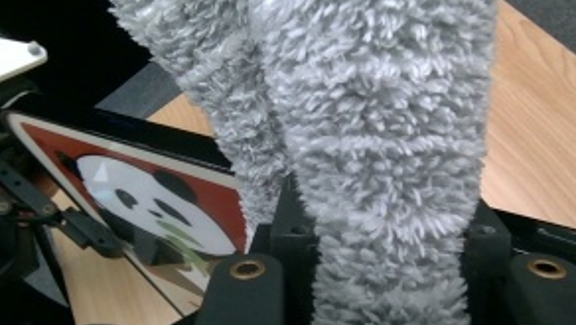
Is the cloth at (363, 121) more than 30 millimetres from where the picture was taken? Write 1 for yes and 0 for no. 1
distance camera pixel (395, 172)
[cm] Depth: 7 centimetres.
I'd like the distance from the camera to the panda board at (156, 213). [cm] Looks like 20 centimetres.
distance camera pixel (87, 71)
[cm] I'd estimate 128 centimetres.
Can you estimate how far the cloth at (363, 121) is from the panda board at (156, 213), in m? Roughly 0.15 metres in a straight line.
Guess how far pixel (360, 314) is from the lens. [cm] Maybe 7 centimetres.
